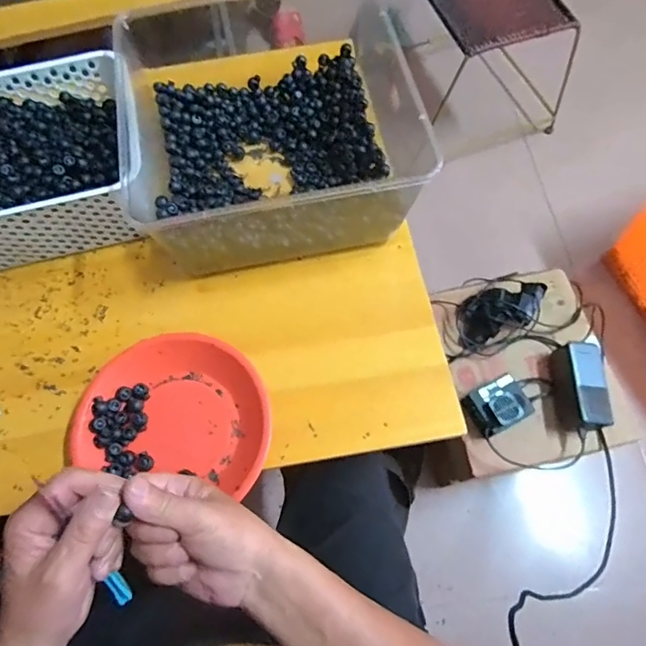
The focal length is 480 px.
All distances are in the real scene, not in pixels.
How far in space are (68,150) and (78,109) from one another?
0.232ft

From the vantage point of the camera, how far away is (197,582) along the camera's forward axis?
0.35 m

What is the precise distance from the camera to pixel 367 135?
1.972 feet

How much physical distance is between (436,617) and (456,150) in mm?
1070

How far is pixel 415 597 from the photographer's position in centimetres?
58.6

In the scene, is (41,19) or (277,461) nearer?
(277,461)

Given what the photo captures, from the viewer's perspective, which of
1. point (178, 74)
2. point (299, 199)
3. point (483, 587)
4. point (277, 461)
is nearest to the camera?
point (299, 199)

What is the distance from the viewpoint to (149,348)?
512mm

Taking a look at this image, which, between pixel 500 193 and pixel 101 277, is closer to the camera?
pixel 101 277

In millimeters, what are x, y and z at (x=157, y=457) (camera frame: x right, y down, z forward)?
(-169, 137, 482)

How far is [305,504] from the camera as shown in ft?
2.01

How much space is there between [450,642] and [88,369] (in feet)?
2.47

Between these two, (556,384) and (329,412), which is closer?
(329,412)

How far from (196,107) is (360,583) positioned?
2.066 feet

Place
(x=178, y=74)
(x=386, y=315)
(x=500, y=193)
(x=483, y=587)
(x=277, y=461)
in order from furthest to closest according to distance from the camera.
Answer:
(x=500, y=193) > (x=483, y=587) > (x=178, y=74) > (x=386, y=315) > (x=277, y=461)

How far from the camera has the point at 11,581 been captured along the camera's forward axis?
1.009 ft

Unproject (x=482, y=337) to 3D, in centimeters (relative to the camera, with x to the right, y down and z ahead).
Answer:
(26.2, 2.5, 80.4)

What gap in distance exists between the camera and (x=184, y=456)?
48.3 cm

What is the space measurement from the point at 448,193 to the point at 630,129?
48.89 inches

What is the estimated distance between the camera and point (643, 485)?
94.1cm

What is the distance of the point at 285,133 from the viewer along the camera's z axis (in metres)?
0.63

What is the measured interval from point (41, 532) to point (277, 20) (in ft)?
4.87

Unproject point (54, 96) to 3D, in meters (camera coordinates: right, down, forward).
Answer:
(-0.328, -0.277, 0.577)
